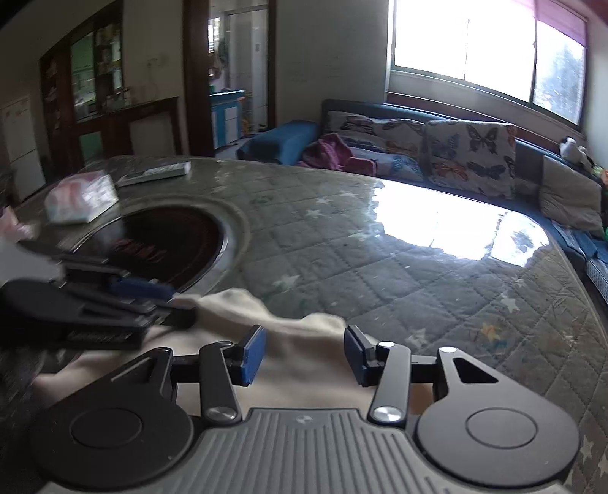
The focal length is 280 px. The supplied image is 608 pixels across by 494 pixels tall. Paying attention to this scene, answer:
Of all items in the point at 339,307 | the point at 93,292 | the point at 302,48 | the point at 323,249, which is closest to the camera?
the point at 93,292

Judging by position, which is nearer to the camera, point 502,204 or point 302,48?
point 502,204

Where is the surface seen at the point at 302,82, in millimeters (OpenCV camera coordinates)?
(-9, -1247, 1666)

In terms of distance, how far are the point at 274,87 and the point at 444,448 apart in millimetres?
2146

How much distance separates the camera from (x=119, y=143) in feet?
6.856

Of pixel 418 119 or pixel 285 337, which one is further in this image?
pixel 418 119

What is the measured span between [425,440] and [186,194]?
0.467 metres

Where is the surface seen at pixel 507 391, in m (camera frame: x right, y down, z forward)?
(0.052, 0.033, 0.053)

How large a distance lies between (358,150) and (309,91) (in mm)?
659

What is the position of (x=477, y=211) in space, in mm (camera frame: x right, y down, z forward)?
(293, -87, 406)

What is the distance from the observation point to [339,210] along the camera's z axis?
1.248 ft

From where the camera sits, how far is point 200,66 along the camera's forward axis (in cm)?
185.9

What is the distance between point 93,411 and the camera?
4.4 centimetres

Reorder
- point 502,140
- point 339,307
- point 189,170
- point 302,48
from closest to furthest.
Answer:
point 339,307 → point 189,170 → point 502,140 → point 302,48

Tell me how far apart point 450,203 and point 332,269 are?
282mm

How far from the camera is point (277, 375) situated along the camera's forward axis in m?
0.160

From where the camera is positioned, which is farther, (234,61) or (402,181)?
(234,61)

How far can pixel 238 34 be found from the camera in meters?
2.998

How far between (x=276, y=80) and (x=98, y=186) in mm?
1793

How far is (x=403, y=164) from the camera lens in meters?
1.416

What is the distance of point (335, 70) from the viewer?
1.562 m

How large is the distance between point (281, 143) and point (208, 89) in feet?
4.968

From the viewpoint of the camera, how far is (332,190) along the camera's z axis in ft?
1.437
